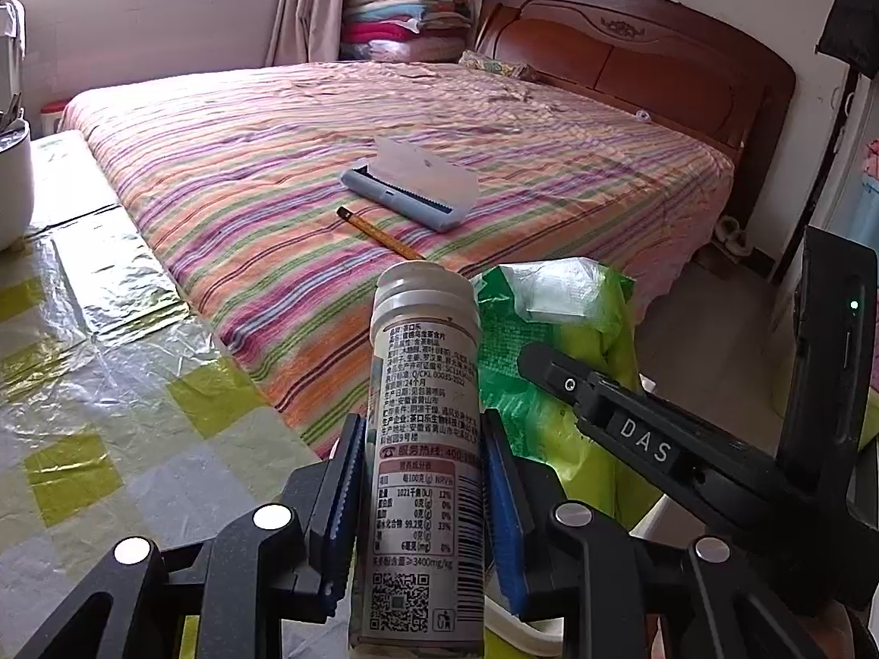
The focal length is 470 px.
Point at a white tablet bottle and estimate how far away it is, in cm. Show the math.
Pixel: (426, 464)
Edges: (369, 464), (481, 464)
Apparent size = 481 - 369 = 112 px
True size ≈ 2.5 cm
Depth = focal length · true size / apparent size = 470 · 2.5 / 112 = 10.5 cm
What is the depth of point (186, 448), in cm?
23.9
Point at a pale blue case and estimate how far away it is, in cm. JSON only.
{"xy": [417, 183], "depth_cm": 52.1}
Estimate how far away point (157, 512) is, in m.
0.20
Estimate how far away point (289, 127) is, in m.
0.74
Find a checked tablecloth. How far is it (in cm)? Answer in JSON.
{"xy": [98, 395], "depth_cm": 25.3}
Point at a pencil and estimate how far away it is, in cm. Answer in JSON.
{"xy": [379, 232], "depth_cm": 45.2}
